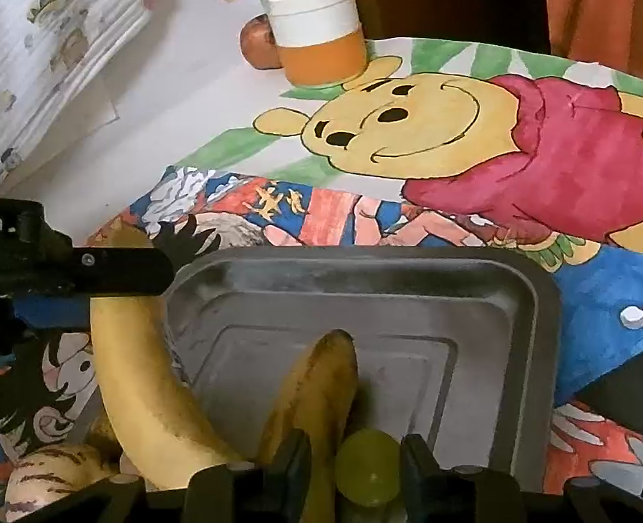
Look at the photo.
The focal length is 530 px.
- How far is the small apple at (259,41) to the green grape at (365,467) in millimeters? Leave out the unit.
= 449
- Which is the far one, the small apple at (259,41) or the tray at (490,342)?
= small apple
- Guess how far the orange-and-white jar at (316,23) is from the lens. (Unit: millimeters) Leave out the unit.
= 418
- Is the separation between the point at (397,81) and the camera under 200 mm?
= no
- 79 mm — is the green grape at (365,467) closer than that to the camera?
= no
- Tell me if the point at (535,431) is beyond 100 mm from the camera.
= yes
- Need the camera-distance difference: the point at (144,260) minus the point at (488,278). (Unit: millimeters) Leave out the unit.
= -43
